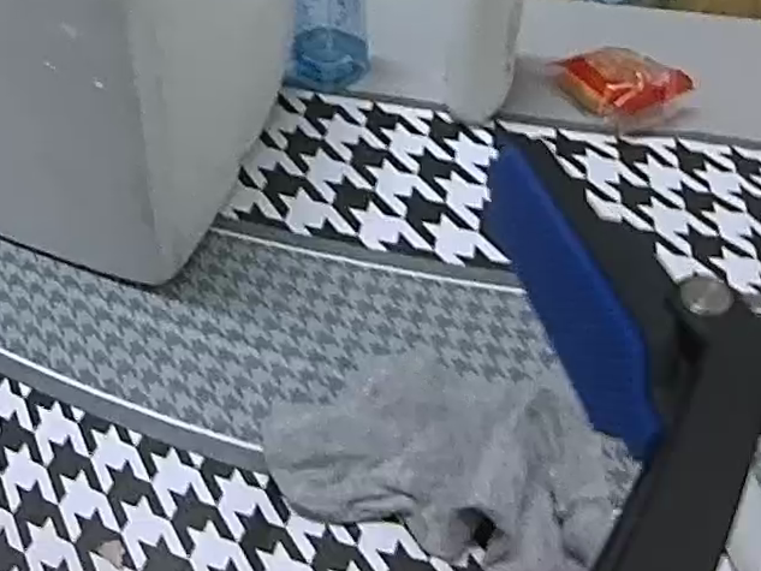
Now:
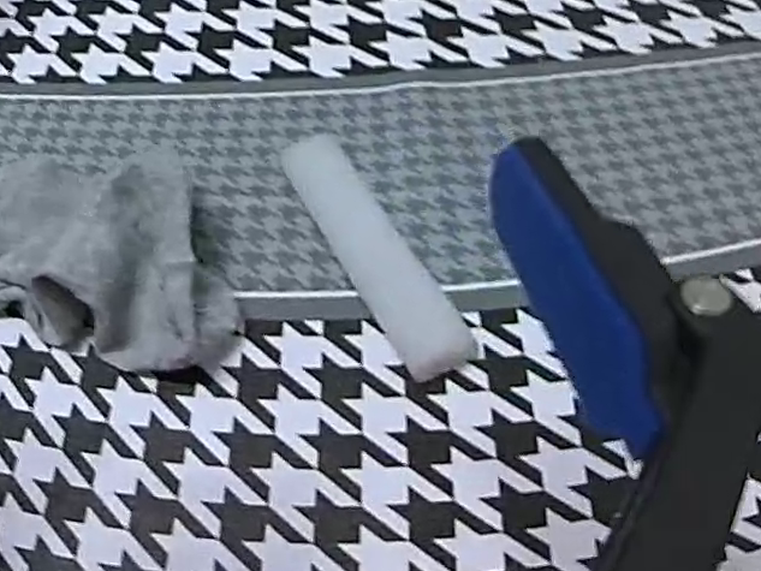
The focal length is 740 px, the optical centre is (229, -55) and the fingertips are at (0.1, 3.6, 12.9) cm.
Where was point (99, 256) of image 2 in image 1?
[516, 485]
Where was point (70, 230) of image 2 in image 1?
[488, 454]
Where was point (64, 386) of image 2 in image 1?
out of view
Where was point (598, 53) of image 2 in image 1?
out of view
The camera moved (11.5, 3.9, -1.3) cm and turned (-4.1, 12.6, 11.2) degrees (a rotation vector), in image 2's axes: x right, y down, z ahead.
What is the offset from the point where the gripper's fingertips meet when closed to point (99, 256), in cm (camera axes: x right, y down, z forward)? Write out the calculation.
In image 1: (516, 485)
Lens distortion: too large to triangulate
Depth by eye: about 20.7 cm
Right of the camera: about -4.0 cm
Down from the camera: about 9.4 cm
From the fingertips = (right, down, depth) - fingertips = (-4.0, 9.4, 20.7) - (0.1, 3.6, 12.9) = (-4.1, 5.8, 7.8) cm
Would the fingertips close on that exact spot? no
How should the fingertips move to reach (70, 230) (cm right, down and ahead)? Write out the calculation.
In image 1: (488, 454)
Lens distortion: too large to triangulate
Depth by eye: about 21.3 cm
Right of the camera: about -4.9 cm
Down from the camera: about 8.8 cm
From the fingertips = (right, down, depth) - fingertips = (-4.9, 8.8, 21.3) - (0.1, 3.6, 12.9) = (-5.0, 5.2, 8.4) cm
Would the fingertips close on that exact spot? no
